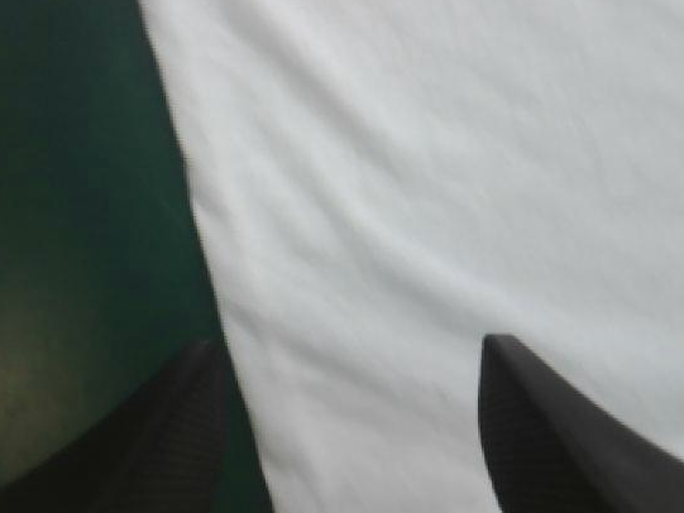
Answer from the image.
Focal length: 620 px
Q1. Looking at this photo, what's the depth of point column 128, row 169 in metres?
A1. 0.190 m

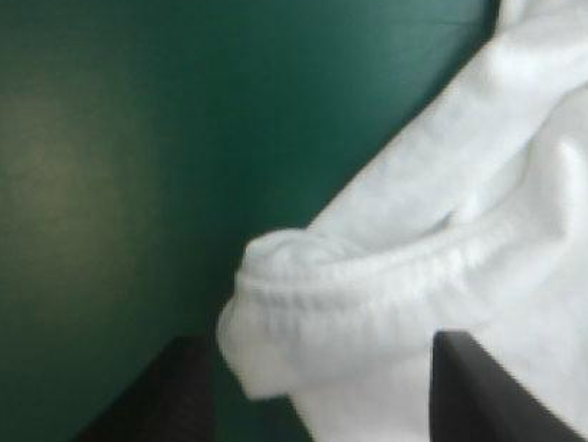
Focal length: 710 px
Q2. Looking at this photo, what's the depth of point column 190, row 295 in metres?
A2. 0.181 m

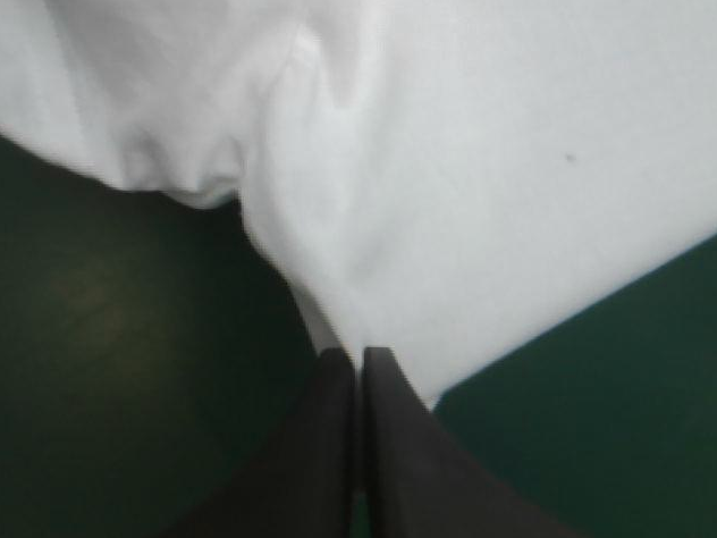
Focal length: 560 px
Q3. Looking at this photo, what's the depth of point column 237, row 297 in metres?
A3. 0.169 m

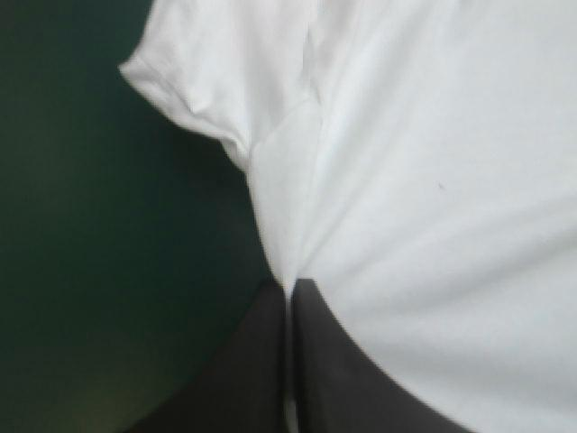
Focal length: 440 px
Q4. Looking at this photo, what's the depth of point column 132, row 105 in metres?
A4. 0.237 m

